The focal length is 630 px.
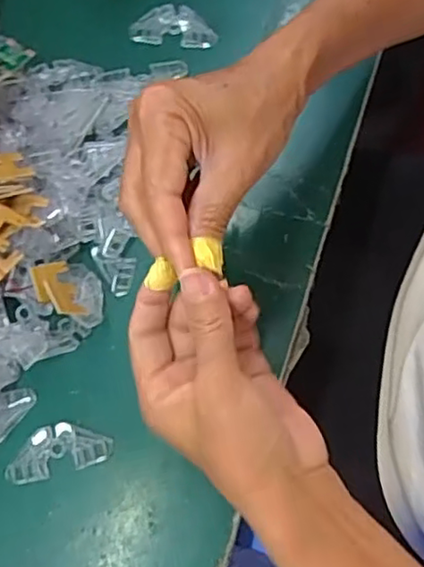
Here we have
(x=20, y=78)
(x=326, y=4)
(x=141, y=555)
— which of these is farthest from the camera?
(x=20, y=78)

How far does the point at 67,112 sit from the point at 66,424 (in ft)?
0.689

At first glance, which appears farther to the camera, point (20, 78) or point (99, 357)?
point (20, 78)

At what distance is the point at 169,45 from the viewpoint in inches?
19.04

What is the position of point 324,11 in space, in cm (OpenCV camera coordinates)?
(6.0, -14.5, 33.3)

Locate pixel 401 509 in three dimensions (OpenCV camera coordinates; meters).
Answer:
(0.150, 0.178, 0.490)

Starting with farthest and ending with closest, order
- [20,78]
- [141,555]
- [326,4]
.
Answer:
[20,78], [141,555], [326,4]

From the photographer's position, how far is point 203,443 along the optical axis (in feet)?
0.961

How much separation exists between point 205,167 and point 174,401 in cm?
11.4

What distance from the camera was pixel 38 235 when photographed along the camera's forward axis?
1.364ft

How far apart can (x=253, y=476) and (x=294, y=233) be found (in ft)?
0.640

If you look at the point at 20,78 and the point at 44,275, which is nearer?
the point at 44,275

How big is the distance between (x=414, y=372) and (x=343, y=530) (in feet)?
0.622

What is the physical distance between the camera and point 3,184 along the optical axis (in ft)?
1.304

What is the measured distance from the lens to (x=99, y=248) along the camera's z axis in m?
0.434

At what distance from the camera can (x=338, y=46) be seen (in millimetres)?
336

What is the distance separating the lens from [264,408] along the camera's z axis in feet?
0.940

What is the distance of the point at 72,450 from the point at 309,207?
0.738ft

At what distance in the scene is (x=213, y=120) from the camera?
0.967ft

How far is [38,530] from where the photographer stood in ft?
1.293

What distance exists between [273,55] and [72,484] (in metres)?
0.280

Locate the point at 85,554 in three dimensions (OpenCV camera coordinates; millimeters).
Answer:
(-76, 164, 387)

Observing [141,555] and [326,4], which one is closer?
[326,4]
